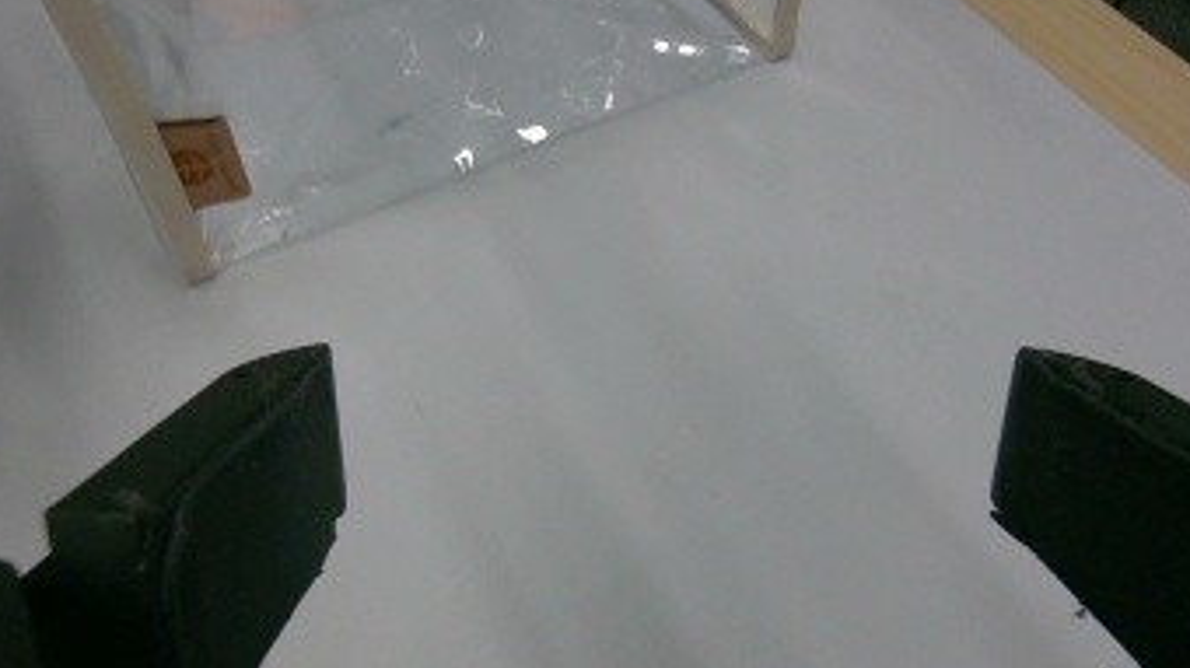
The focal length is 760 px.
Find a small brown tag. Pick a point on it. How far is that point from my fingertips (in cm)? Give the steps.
Where the fingertips would meet: at (664, 379), depth ≈ 11.2 cm
Small brown tag: at (201, 162), depth ≈ 21.9 cm
Ahead = object depth − fingertip depth = 21.9 − 11.2 = 10.7 cm
Right of the fingertips ≈ -12.5 cm
Down from the fingertips ≈ -5.6 cm
Total distance = √(ahead² + right² + down²) = √(10.7² + (-12.5)² + (-5.6)²) = 17.4 cm
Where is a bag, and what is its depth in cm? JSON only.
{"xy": [442, 57], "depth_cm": 31.0}
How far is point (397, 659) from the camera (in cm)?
19.7
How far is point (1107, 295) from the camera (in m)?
0.269
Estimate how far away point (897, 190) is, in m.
0.289
